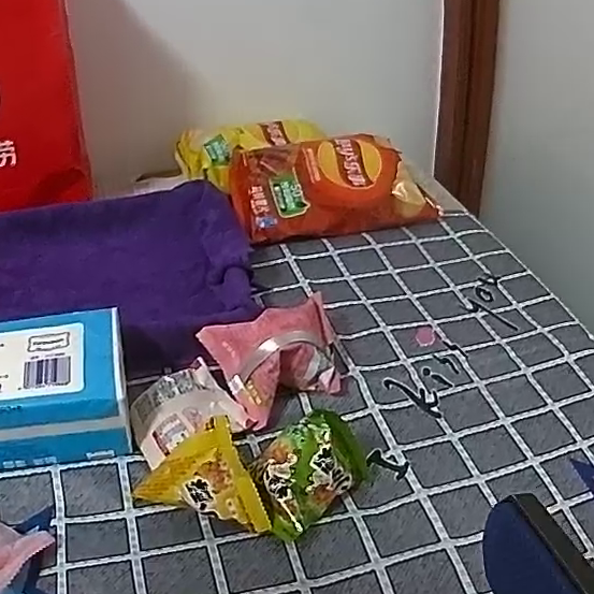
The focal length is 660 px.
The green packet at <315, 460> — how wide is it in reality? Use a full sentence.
From the image, the width of the green packet at <315, 460> is estimated at 0.067 m.

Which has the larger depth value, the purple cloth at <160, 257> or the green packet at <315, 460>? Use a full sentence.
Of the purple cloth at <160, 257> and the green packet at <315, 460>, the one with the larger depth is the purple cloth.

